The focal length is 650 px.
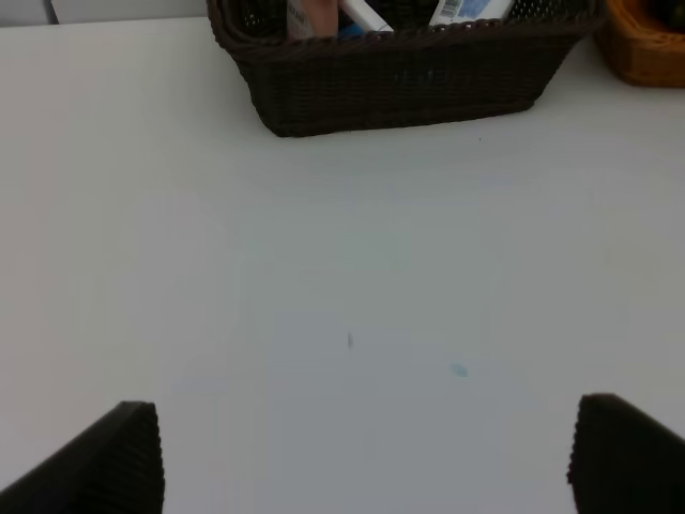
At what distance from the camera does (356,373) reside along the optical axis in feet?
1.230

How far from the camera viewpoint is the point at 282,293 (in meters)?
0.410

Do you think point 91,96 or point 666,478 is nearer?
point 666,478

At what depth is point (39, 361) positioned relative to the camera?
0.375 meters

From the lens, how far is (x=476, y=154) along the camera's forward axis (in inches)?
19.58

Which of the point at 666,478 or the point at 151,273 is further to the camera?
the point at 151,273

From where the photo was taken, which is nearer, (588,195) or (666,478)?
(666,478)

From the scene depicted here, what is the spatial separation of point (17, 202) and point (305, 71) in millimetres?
218

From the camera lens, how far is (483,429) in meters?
0.356

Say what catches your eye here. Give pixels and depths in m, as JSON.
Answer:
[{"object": "dark basket", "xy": [407, 80], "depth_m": 0.466}]

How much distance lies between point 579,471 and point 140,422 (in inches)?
3.10

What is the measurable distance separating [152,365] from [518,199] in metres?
0.273

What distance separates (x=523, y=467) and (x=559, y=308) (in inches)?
4.29

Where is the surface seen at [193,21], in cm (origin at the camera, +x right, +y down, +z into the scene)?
(-14.2, -21.9, 60.0)

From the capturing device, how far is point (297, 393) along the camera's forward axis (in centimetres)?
36.6

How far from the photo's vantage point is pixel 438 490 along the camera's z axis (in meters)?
0.334

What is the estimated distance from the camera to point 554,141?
0.509 m

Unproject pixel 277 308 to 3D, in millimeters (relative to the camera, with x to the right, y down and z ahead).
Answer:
(-44, 30, 403)
